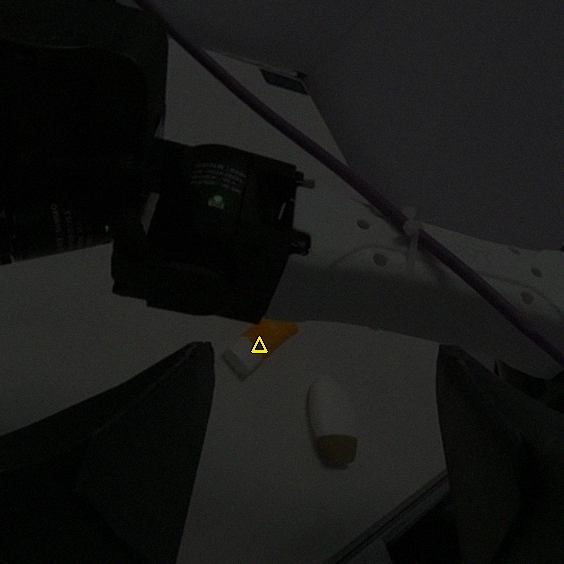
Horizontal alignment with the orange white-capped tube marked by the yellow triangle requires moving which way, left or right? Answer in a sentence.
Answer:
From the hand's current position, the orange white-capped tube marked by the yellow triangle is to the left.
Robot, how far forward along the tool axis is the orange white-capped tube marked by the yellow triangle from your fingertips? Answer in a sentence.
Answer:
The orange white-capped tube marked by the yellow triangle lies ahead of the gripper tips, along the gripper axis, by 24.2 centimetres.
